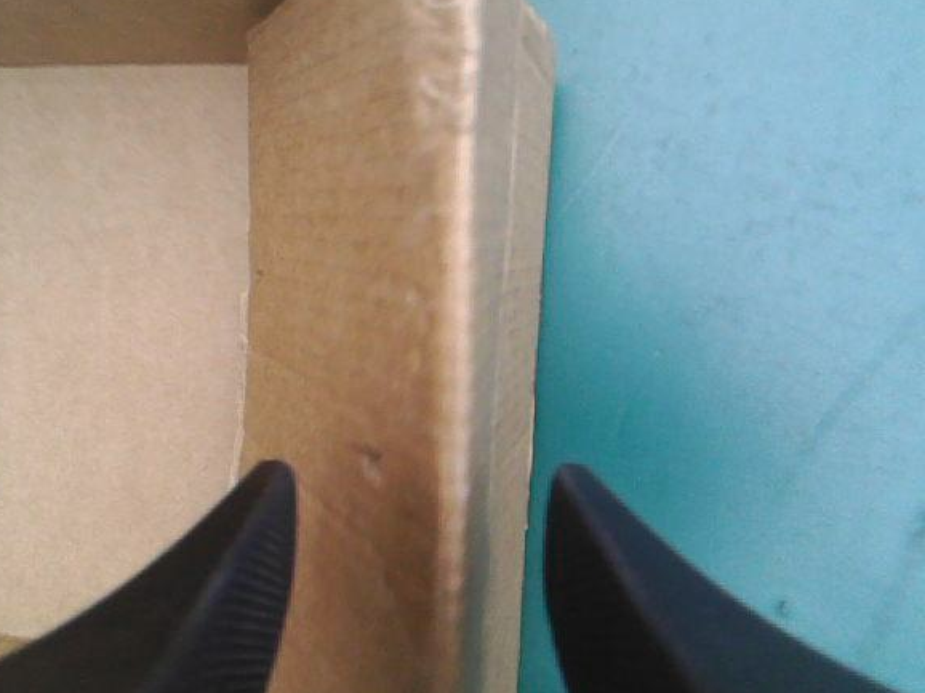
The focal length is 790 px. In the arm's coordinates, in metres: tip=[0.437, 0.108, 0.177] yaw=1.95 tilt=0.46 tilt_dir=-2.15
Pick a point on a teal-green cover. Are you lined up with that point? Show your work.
Teal-green cover: pixel (730, 364)
Where the gripper would land: (508, 437)
Error right in the image ≈ 0.055 m
Error up in the image ≈ 0.021 m
Image right, in the arm's axes = (cos(yaw), sin(yaw)) = (cos(1.95), sin(1.95)) = (-0.370, 0.929)
Image up, in the arm's axes = (-sin(yaw), cos(yaw)) = (-0.929, -0.370)
Move = error right × image right + error up × image up = 0.055 × (-0.370, 0.929) + 0.021 × (-0.929, -0.370) = (-0.040, 0.043) m
Goal = tip + move = (0.437, 0.108) + (-0.040, 0.043) = (0.397, 0.151) m
Length of the move = √((-0.040)² + 0.043²) = 0.059 m
Lined up (within 0.02 m)? 0.059 ≥ 0.02, so no
